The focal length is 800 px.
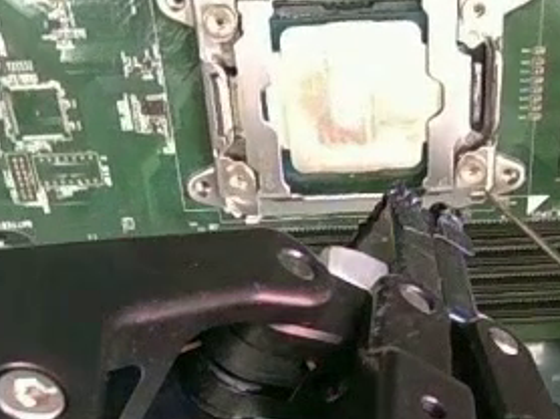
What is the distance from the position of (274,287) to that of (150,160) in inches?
5.97

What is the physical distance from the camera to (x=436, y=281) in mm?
132

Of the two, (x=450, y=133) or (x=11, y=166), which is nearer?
(x=450, y=133)

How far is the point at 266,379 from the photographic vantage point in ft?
0.352

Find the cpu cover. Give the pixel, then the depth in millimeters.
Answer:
[242, 89], 229 millimeters

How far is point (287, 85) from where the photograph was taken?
22.6 cm

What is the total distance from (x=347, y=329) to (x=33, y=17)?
159 millimetres

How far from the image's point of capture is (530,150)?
9.31 inches

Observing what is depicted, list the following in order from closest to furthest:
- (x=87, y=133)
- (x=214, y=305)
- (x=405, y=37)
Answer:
1. (x=214, y=305)
2. (x=405, y=37)
3. (x=87, y=133)

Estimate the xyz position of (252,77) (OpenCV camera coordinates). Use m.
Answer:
(-0.007, -0.036, 0.227)

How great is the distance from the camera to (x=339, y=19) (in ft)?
0.716

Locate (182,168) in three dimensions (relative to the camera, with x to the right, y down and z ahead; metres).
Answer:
(-0.029, -0.012, 0.248)

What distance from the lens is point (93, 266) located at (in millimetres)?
91

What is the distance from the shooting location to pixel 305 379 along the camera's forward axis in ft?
0.360

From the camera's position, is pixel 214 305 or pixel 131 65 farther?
pixel 131 65

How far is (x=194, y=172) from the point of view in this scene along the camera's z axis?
0.249 meters

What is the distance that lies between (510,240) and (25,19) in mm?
156

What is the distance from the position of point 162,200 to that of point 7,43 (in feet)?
0.202
